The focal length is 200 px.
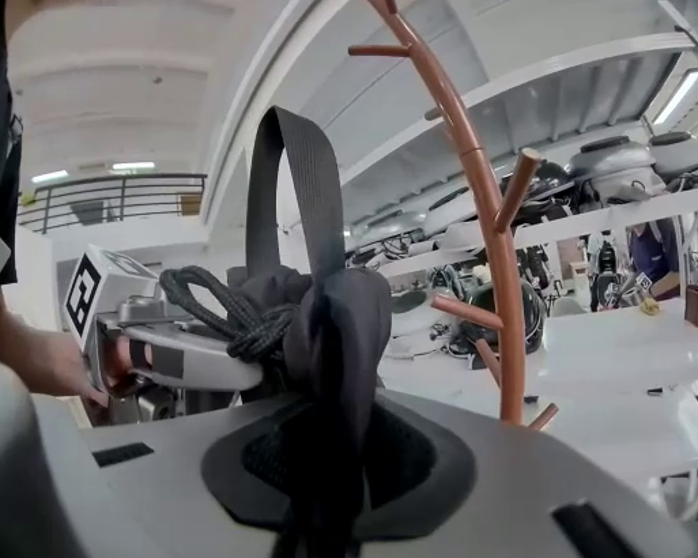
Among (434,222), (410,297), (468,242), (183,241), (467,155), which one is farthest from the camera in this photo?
(183,241)

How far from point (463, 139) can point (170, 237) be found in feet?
12.985

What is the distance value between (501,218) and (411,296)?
851mm

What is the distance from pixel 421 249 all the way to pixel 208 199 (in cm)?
306.6

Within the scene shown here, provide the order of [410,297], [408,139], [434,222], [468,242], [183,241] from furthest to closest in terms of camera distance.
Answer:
1. [183,241]
2. [410,297]
3. [434,222]
4. [408,139]
5. [468,242]

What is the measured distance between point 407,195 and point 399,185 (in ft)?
0.835

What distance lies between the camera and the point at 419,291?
3.309 ft

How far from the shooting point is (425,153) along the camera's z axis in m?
0.773

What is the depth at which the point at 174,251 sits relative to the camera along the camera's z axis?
298.3 centimetres

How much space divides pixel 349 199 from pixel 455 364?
961 millimetres

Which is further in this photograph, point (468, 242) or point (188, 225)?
point (188, 225)

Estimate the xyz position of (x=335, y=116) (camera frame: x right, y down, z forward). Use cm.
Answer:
(-11.7, -155.0, 168.7)

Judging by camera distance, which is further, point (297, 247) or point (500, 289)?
point (297, 247)

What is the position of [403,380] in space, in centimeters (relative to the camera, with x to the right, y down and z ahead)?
(22.5, 41.3, 78.2)

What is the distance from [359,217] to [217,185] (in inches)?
80.29

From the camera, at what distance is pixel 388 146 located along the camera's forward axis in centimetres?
70.9

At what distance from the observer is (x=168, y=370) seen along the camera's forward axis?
105 millimetres

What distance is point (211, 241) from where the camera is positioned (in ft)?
10.630

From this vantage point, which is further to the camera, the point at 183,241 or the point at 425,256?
the point at 183,241

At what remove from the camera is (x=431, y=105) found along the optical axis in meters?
1.729

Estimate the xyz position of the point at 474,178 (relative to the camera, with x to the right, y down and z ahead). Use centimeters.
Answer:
(15.1, -12.1, 21.7)

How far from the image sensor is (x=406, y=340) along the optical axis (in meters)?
0.865

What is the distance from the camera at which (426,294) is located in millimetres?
963
